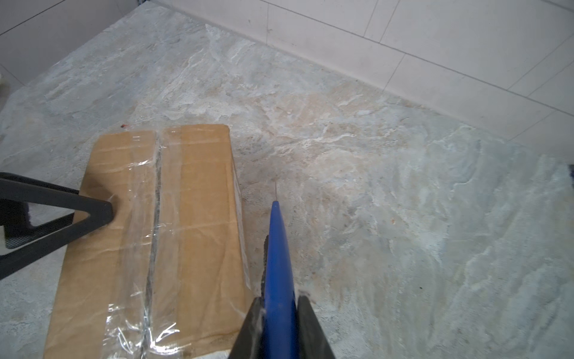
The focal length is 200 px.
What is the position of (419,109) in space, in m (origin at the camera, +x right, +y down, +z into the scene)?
(0.337, -0.185, 0.473)

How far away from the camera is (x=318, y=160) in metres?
0.393

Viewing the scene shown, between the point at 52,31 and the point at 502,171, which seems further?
the point at 52,31

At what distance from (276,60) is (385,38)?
0.247 meters

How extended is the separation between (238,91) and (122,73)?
0.257 metres

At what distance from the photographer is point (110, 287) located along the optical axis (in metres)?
0.142

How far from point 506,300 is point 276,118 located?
48.4cm

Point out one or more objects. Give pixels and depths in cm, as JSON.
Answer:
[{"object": "box", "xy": [192, 217], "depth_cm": 16.6}, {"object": "handle", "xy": [278, 264], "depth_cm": 10.2}]

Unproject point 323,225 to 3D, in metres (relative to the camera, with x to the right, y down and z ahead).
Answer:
(0.080, 0.050, 0.341)

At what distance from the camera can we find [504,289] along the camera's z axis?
32.1 centimetres

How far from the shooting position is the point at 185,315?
0.447 ft

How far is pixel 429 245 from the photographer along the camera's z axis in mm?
341

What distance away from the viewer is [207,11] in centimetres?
55.6

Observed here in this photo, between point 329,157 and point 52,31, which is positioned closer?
point 329,157

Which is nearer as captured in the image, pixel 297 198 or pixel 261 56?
pixel 297 198

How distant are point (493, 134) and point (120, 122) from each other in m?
0.801

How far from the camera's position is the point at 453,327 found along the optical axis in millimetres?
294

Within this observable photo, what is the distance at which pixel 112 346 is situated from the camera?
0.127 meters
